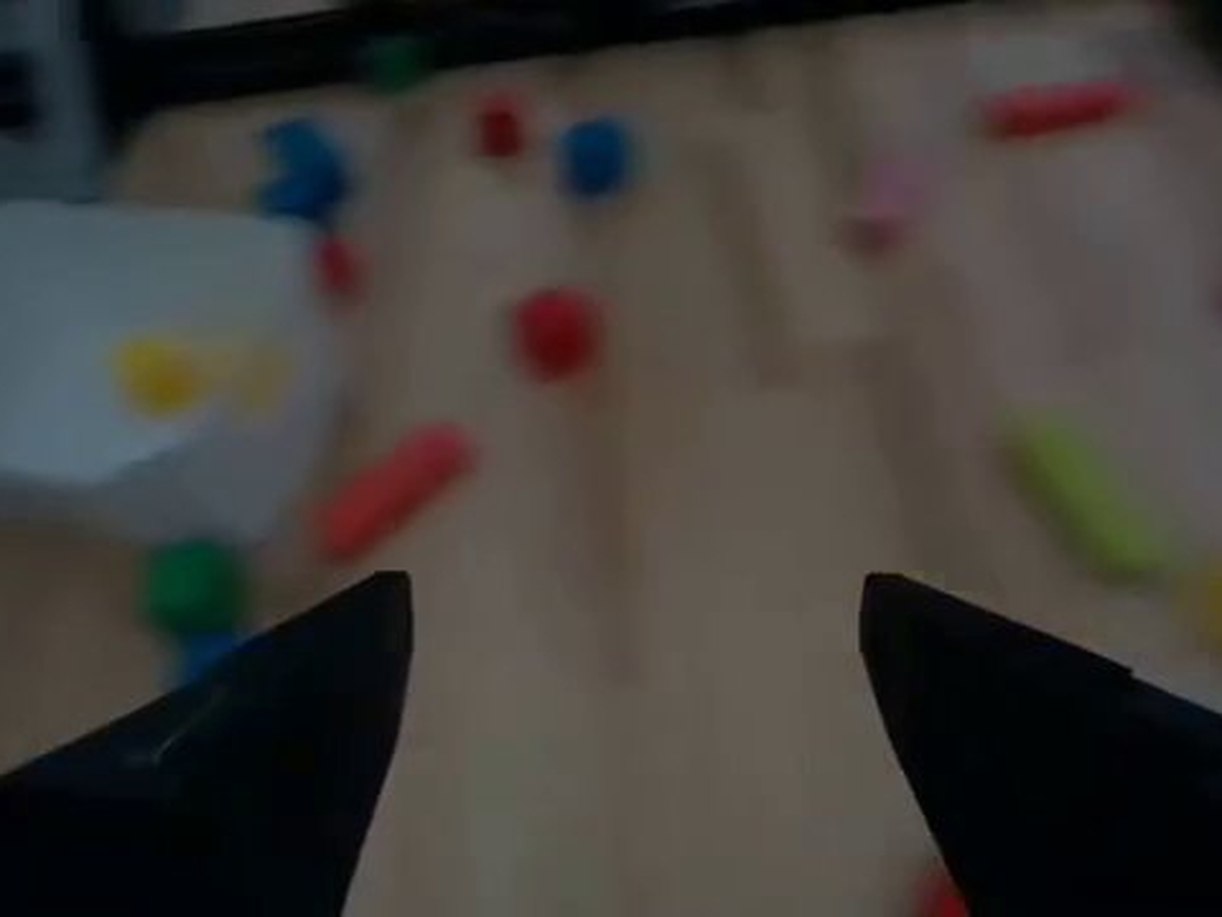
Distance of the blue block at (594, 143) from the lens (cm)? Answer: The blue block at (594, 143) sits about 47.1 cm away.
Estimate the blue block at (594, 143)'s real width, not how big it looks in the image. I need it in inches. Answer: My estimate is 1.6 in.
